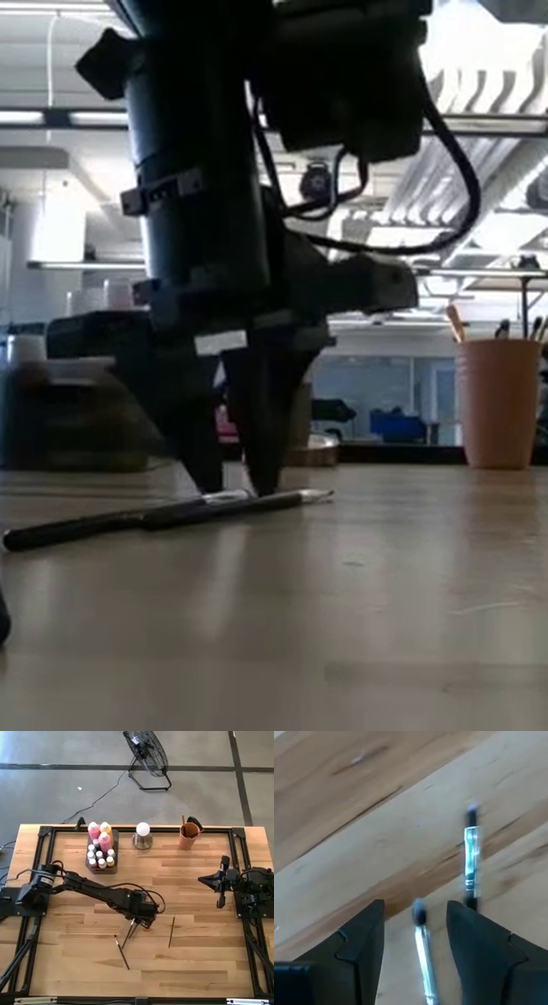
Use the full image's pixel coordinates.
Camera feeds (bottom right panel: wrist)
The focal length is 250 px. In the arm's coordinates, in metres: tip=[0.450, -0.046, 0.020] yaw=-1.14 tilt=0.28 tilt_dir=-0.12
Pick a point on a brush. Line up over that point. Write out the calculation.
Brush: pixel (422, 952)
Going straight down, the gripper lands at: (413, 912)
Offset right in the picture ≈ 0.005 m
Offset up in the picture ≈ -0.020 m
Picture right, in the arm's axes = (cos(yaw), sin(yaw)) = (cos(-1.14), sin(-1.14)) = (0.418, -0.909)
Picture up, in the arm's axes = (-sin(yaw), cos(yaw)) = (0.909, 0.418)
Move = offset right * picture right + offset up * picture up = 0.005 * (0.418, -0.909) + (-0.020) * (0.909, 0.418) = (-0.016, -0.013) m
Goal = tip + move = (0.450, -0.046) + (-0.016, -0.013) = (0.434, -0.059) m
Distance to move = sqrt((-0.016)^2 + (-0.013)^2) = 0.021 m
Lined up to begin with (within 0.02 m)? 0.021 >= 0.02, so no
